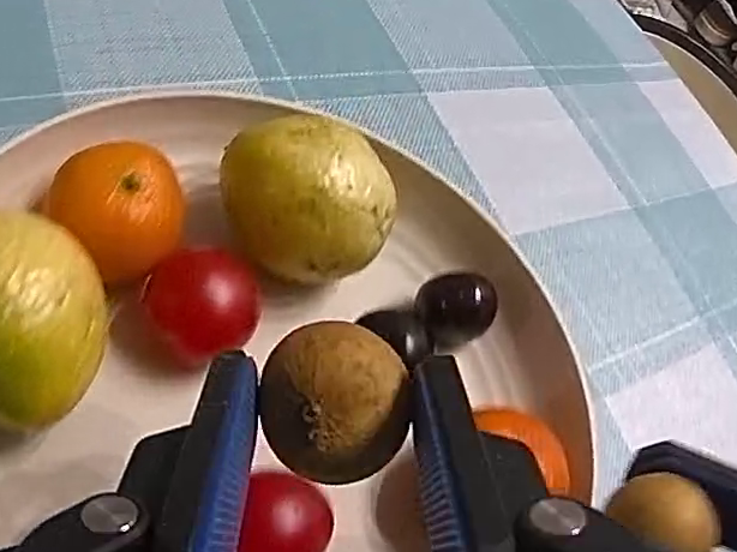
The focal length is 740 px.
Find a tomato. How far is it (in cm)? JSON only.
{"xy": [204, 294], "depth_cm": 18.6}
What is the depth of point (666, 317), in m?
0.282
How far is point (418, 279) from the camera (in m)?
0.244
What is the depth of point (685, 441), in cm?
24.4
